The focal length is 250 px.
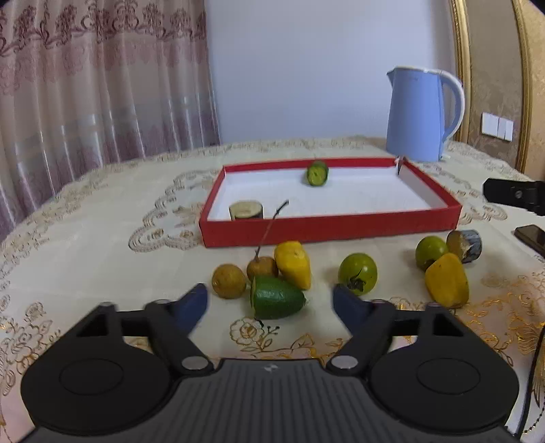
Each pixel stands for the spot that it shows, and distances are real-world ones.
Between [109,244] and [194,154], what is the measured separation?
0.41 meters

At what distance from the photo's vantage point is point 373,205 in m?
0.33

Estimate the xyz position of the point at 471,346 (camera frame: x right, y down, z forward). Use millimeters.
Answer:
(61, 37, 53)

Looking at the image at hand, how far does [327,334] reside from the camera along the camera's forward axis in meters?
0.17

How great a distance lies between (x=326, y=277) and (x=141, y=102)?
1062 millimetres

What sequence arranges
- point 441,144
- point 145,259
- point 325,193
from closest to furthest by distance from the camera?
point 145,259, point 325,193, point 441,144

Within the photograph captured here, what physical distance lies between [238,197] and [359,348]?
327 mm

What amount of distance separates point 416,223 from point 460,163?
17.42 inches

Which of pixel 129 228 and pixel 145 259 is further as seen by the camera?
pixel 129 228

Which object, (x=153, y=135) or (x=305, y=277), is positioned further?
(x=153, y=135)

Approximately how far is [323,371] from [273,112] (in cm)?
136.5

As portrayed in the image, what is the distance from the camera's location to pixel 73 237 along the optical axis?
0.31m

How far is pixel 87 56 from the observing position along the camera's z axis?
0.57m

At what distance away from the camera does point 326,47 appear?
1.02 m

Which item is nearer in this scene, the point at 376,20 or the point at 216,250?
the point at 216,250

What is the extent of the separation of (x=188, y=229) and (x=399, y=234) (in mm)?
254

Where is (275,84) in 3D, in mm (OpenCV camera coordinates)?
(25, -736, 1179)

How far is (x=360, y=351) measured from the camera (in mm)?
64

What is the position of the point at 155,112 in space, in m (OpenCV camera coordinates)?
(-0.516, -0.511, 0.980)

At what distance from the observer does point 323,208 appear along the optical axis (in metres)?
0.33

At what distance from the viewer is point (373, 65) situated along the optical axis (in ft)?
3.30

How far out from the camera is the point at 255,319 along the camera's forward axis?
0.18 m

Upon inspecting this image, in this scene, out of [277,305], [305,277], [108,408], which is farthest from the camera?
[305,277]
